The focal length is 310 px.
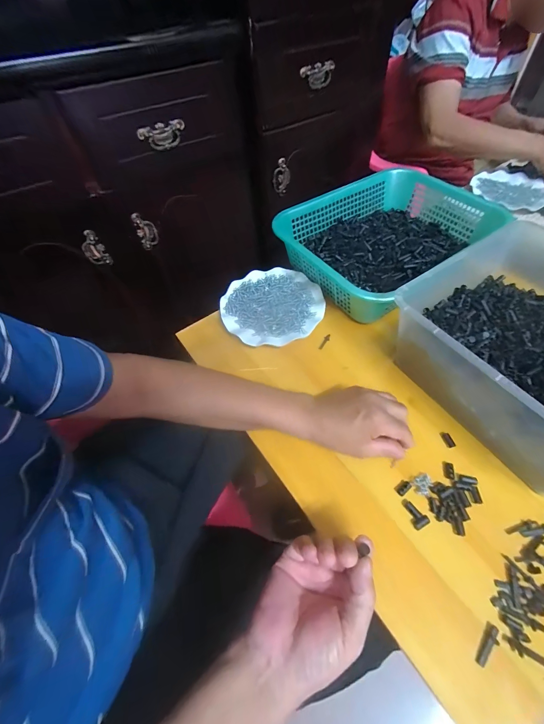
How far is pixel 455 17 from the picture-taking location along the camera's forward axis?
0.65 metres

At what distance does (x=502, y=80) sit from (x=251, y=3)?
2.677 ft

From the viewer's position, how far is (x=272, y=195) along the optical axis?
0.76 m

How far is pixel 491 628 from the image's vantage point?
32.1 cm

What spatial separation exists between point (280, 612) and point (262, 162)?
79.6cm

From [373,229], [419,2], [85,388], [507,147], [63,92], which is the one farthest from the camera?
[419,2]

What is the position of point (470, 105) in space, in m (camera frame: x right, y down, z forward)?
(0.567, -0.733, 0.777)

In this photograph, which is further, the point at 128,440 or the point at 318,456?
the point at 128,440

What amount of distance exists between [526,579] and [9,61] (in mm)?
877

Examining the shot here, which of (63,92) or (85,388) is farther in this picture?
(63,92)

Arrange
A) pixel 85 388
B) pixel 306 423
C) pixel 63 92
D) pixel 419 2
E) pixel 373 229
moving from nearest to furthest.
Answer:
pixel 85 388 → pixel 306 423 → pixel 63 92 → pixel 373 229 → pixel 419 2

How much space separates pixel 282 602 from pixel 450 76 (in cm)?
111.1

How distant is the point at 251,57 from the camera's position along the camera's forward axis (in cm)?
50.0

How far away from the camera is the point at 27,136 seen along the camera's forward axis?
18.03 inches

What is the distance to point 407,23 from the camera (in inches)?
40.74

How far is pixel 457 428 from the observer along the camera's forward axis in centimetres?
42.8

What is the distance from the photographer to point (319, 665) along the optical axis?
0.26 meters

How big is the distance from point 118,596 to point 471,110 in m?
1.28

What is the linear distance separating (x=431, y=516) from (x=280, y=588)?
0.642 feet

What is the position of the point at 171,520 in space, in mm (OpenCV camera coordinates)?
(-143, 224, 477)

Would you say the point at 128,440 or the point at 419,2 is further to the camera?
the point at 419,2

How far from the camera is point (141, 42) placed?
431mm

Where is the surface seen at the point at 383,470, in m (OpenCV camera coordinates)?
(0.145, 0.136, 0.408)
